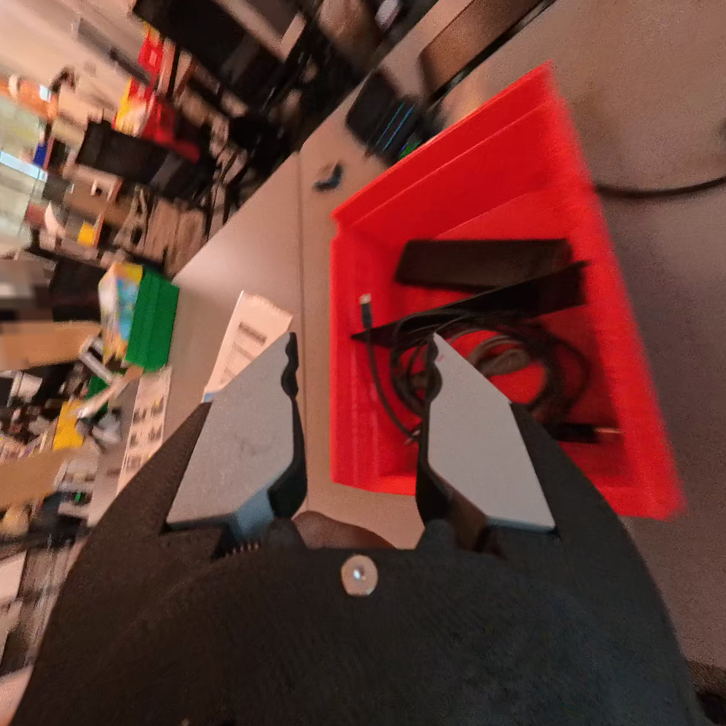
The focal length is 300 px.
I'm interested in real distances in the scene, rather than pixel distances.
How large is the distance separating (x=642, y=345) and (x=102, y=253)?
1.800 m

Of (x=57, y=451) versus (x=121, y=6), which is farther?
(x=121, y=6)

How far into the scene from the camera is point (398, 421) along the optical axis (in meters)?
0.294

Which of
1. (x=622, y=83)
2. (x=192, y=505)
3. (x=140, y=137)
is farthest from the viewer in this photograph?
(x=140, y=137)

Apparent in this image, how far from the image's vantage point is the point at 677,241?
0.742 ft

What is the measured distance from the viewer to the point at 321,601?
0.047 metres

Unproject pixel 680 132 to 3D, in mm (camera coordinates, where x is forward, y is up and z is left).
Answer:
(237, 179, -247)

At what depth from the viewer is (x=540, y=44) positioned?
328 mm

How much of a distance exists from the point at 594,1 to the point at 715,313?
13.21 inches

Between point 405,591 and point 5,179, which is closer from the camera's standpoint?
point 405,591

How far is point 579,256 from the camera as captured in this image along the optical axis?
0.191 m

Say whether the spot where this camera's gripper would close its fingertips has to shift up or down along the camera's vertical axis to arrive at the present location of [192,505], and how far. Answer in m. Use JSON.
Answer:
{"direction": "down", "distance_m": 0.045}

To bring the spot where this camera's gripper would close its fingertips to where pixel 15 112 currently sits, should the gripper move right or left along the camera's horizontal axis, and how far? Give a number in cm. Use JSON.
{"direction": "left", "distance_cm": 484.3}

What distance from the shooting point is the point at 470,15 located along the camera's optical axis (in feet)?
1.313

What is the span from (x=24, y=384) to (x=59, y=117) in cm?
287.9

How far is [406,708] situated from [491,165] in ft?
1.125

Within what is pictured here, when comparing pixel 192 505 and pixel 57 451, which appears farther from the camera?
pixel 57 451

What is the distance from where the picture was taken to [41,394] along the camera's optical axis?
2185 mm

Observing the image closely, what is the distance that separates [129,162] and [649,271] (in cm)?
266.9

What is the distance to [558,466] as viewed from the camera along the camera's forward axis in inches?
2.84

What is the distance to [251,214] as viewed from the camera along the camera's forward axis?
2.339ft

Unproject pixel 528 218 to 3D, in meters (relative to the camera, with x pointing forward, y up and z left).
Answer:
(0.295, 0.140, -0.161)

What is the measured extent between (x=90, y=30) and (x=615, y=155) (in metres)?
2.334

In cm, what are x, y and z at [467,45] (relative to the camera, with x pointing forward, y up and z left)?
(39.3, 41.0, -13.5)

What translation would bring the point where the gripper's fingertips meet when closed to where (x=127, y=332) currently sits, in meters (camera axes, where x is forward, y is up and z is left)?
(0.667, 0.068, 0.633)

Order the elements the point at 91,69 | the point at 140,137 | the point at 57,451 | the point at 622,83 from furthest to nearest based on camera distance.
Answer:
the point at 91,69
the point at 140,137
the point at 57,451
the point at 622,83

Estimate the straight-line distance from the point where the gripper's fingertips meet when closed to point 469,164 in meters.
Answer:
0.227
